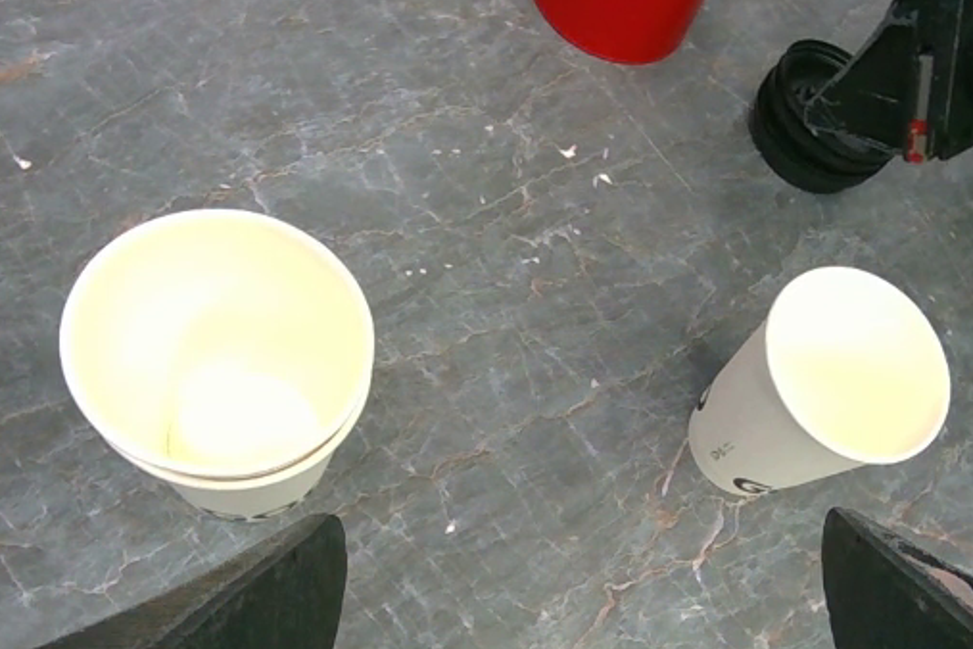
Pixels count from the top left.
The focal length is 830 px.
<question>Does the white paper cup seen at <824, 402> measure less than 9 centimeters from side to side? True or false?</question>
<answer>false</answer>
